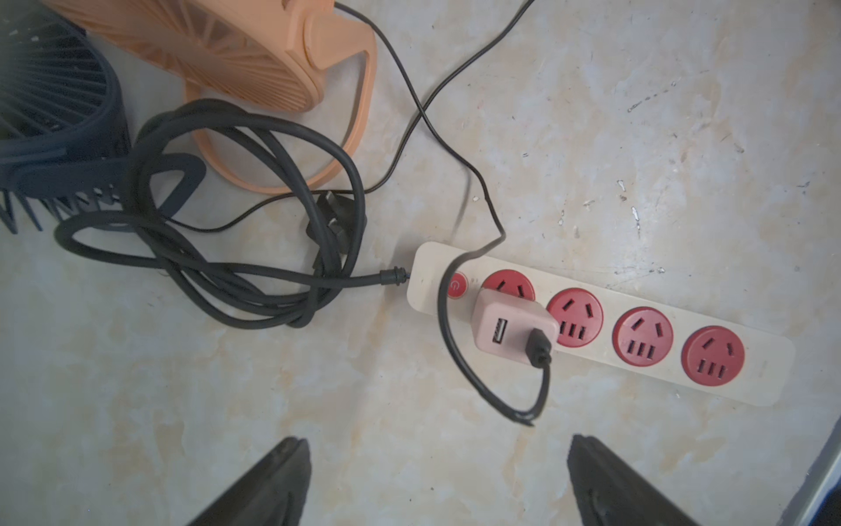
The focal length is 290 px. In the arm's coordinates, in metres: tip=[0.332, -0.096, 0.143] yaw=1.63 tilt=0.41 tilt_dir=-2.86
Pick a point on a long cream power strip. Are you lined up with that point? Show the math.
Long cream power strip: at (609, 326)
Going straight down, the gripper lands at: (447, 337)
Gap right in the image ~ 0.106 m
Gap up in the image ~ 0.016 m
Image right, in the arm's axes = (cos(yaw), sin(yaw)) = (cos(1.63), sin(1.63)) = (-0.059, 0.998)
Image up, in the arm's axes = (-sin(yaw), cos(yaw)) = (-0.998, -0.059)
Move = gap right * image right + gap up * image up = 0.106 * (-0.059, 0.998) + 0.016 * (-0.998, -0.059) = (-0.022, 0.105) m
Target = tip + move = (0.332, -0.096) + (-0.022, 0.105) = (0.310, 0.009) m
Length of the move = sqrt((-0.022)**2 + 0.105**2) = 0.107 m
Lined up (within 0.02 m)? 0.107 >= 0.02, so no
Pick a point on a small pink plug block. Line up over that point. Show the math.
Small pink plug block: at (510, 332)
Going straight down, the gripper lands at: (447, 337)
Gap right in the image ~ 0.035 m
Gap up in the image ~ 0.021 m
Image right, in the arm's axes = (cos(yaw), sin(yaw)) = (cos(1.63), sin(1.63)) = (-0.059, 0.998)
Image up, in the arm's axes = (-sin(yaw), cos(yaw)) = (-0.998, -0.059)
Move = gap right * image right + gap up * image up = 0.035 * (-0.059, 0.998) + 0.021 * (-0.998, -0.059) = (-0.023, 0.034) m
Target = tip + move = (0.332, -0.096) + (-0.023, 0.034) = (0.309, -0.062) m
Length of the move = sqrt((-0.023)**2 + 0.034**2) = 0.041 m
Lined up to begin with (within 0.02 m)? 0.041 >= 0.02, so no
